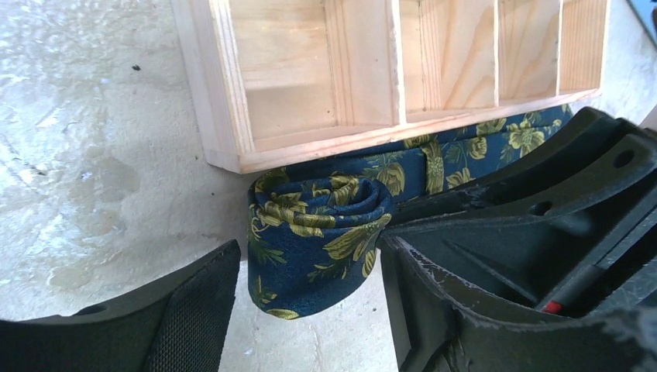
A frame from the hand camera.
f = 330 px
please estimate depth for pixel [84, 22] 12.7cm.
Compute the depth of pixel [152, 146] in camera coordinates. 14.5cm.
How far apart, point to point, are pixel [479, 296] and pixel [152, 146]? 14.0cm.
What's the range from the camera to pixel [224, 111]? 11.5cm.
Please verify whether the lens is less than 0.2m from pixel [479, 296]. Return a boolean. True
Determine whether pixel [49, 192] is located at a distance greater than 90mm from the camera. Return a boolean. True
